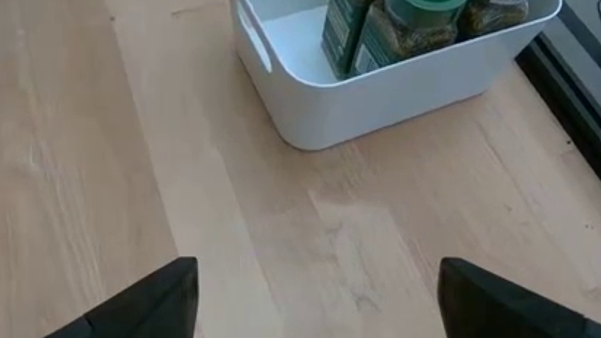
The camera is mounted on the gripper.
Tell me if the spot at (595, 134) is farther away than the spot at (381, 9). yes
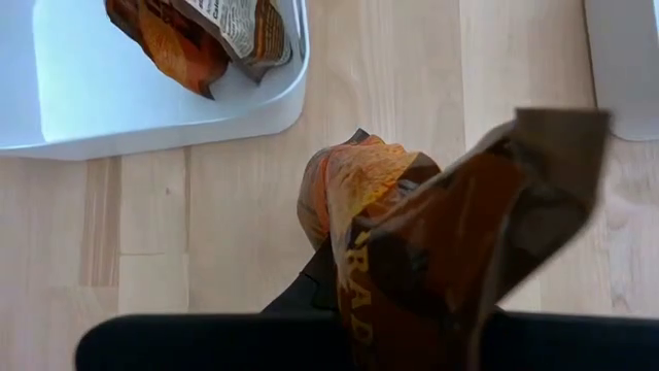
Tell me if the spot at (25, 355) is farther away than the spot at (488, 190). yes
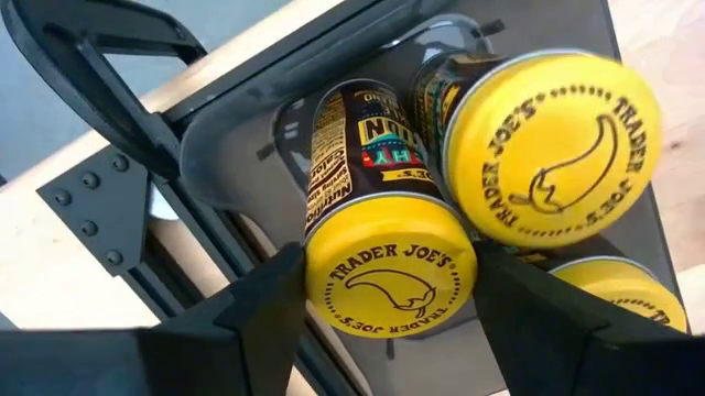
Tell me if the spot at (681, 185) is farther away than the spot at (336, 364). no
